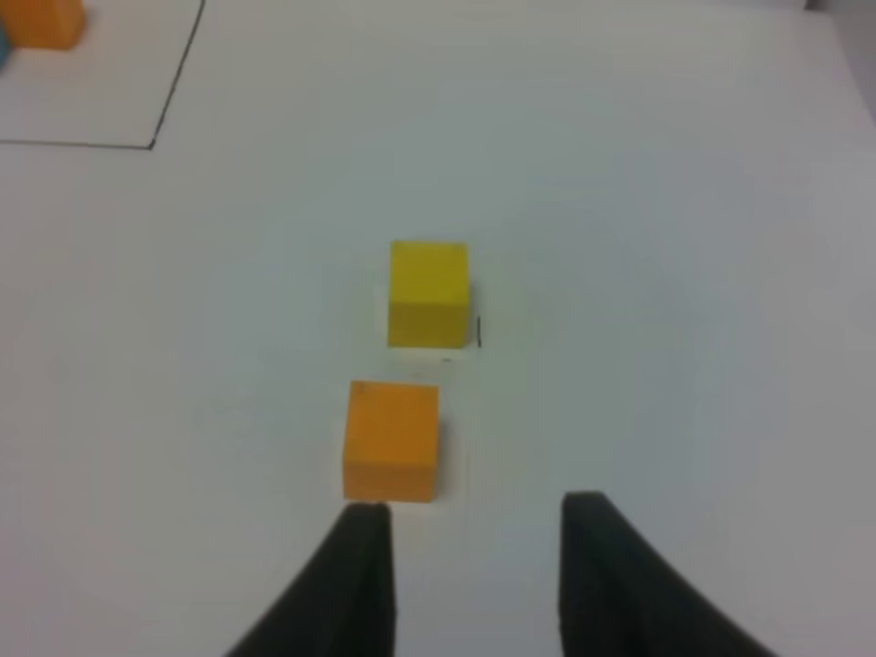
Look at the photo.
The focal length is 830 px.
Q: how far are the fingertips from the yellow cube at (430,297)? ~11.8 in
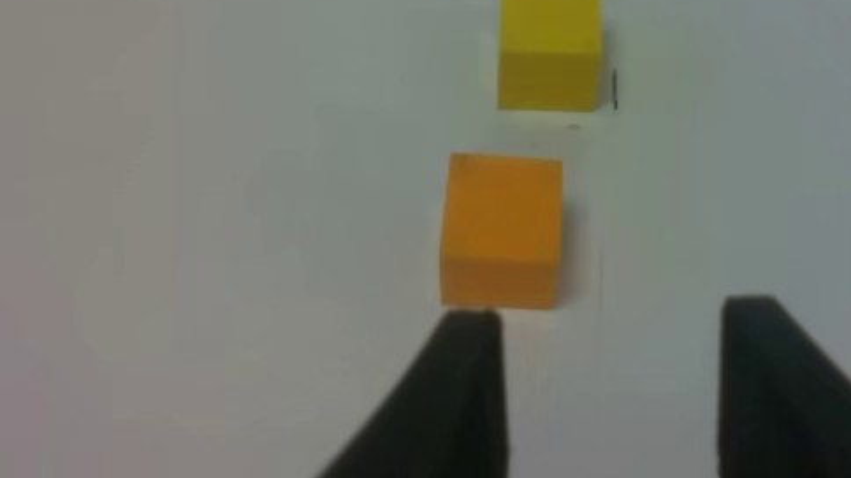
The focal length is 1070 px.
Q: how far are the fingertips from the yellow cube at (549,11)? ~12.3 in
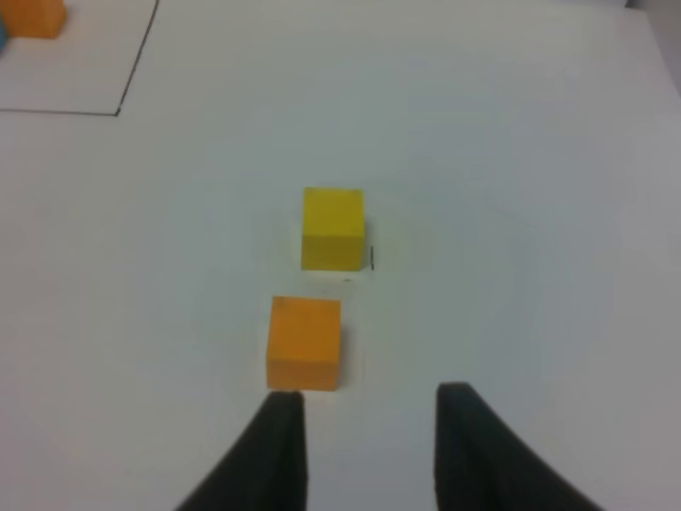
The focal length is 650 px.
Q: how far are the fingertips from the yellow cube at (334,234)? ~11.7 in
